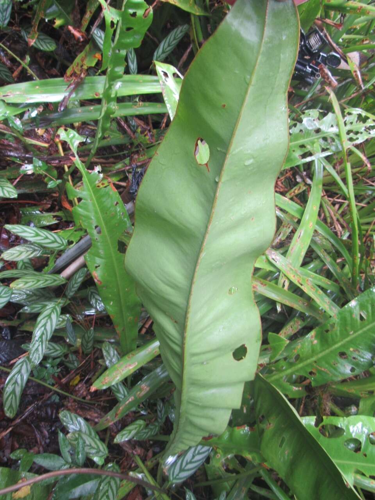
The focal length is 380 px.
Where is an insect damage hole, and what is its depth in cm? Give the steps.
Position in the image: (202, 152)
Edges: (199, 137), (208, 171)
Size in pixels = sqrt((208 - 199)^2 + (171 - 137)^2) = 35 px
Actual size: about 3.6 cm
Depth = focal length * actual size / size in pixels = 380 * 3.6 / 35 = 39.1 cm
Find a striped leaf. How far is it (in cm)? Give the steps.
Position in the image: (43, 332)
Edges: (31, 365), (53, 303)
Size in pixels = sqrt((53 - 31)^2 + (365 - 303)^2) = 66 px
Actual size: about 10.5 cm
Depth = focal length * actual size / size in pixels = 380 * 10.5 / 66 = 60.5 cm
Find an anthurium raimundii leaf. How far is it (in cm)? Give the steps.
Position in the image: (104, 246)
Edges: (72, 130), (132, 348)
Size in pixels = sqrt((132 - 72)^2 + (348 - 130)^2) = 226 px
Actual size: about 37.7 cm
Depth = focal length * actual size / size in pixels = 380 * 37.7 / 226 = 63.4 cm
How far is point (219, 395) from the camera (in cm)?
48.4
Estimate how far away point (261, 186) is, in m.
0.404
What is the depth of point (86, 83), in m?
0.724
